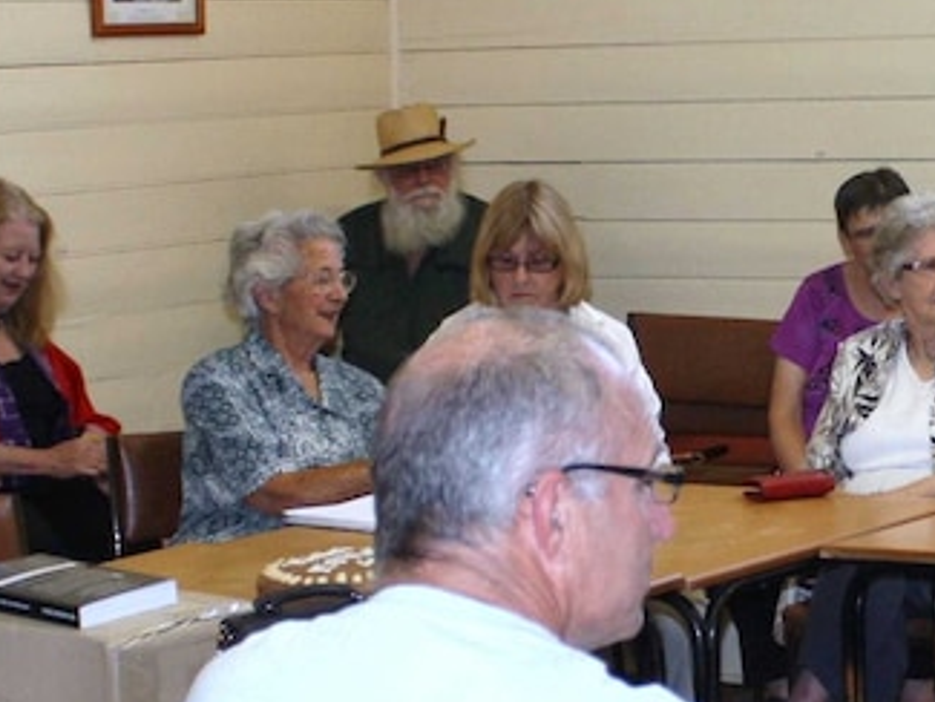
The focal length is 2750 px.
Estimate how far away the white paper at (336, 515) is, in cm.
481.1
